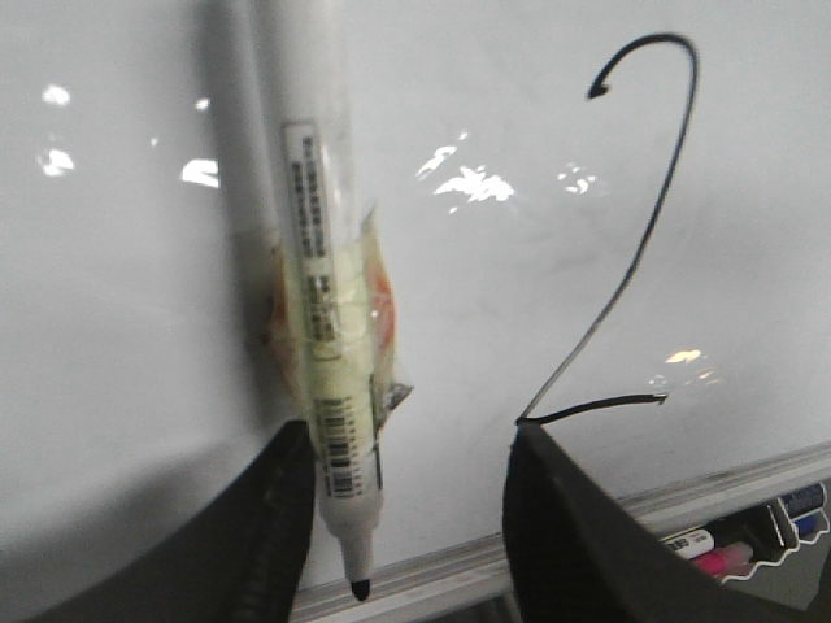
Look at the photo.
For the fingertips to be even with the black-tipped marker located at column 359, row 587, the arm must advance 3 centimeters.
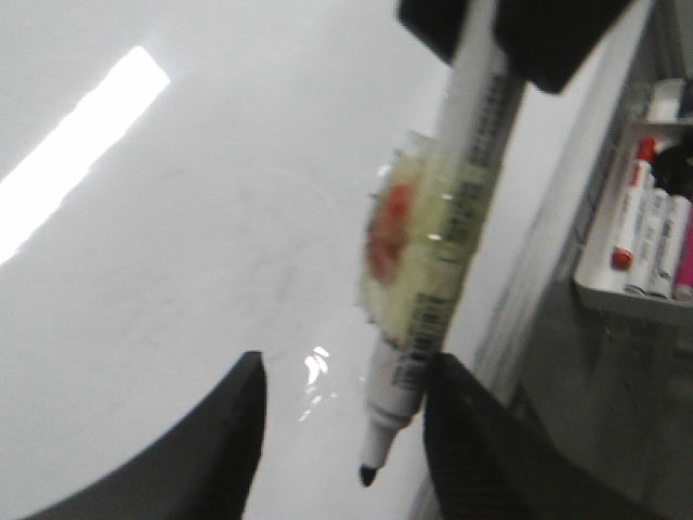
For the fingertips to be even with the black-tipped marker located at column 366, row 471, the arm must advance 1 centimeter.
